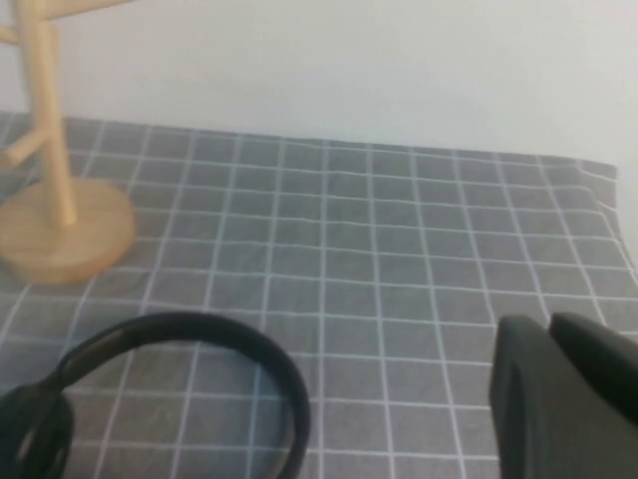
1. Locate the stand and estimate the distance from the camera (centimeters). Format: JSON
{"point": [51, 159], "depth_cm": 50}
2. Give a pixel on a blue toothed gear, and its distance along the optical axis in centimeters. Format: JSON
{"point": null, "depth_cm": null}
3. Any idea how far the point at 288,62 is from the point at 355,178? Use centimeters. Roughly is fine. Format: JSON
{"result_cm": 14}
